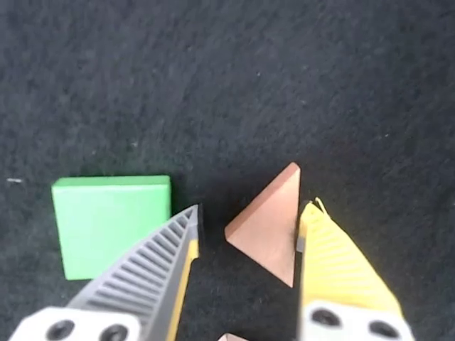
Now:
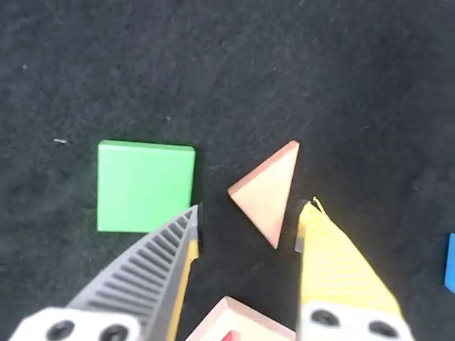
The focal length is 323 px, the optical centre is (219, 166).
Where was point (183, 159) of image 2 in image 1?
[157, 192]
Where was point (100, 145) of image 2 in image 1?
[58, 182]
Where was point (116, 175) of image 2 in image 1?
[82, 213]
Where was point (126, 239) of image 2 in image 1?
hidden
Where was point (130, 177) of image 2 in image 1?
[98, 214]
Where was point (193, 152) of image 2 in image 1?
[168, 183]
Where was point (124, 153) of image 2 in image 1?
[87, 188]
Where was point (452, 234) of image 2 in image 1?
out of view
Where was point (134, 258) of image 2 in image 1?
on the gripper
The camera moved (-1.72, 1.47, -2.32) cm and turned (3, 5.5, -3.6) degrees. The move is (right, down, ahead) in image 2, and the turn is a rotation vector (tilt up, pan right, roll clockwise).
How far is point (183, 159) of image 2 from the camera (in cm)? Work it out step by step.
Same point in image 1: (157, 192)
Lens distortion: small
Without the rotation = (157, 192) rotated by (-3, -5.5, 3.6) degrees = (122, 205)
Disparity in x = 122 - 183 = -61 px
Pixels from centre = 122 - 219 = -97 px
Depth = (focal length * move right - pixels from centre * move ahead) / disparity = (323 * (-1.72) - (-97) * (-2.32)) / (-61) = (-555.56 - 225.04) / (-61) = -780.6 / (-61) = 12.8 cm
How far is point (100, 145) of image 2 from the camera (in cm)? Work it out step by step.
Same point in image 1: (58, 182)
Lens distortion: small
Without the rotation = (58, 182) rotated by (-3, -5.5, 3.6) degrees = (15, 189)
Disparity in x = 15 - 100 = -85 px
Pixels from centre = 15 - 219 = -204 px
Depth = (focal length * move right - pixels from centre * move ahead) / disparity = (323 * (-1.72) - (-204) * (-2.32)) / (-85) = (-555.56 - 473.28) / (-85) = -1028.84 / (-85) = 12.1 cm
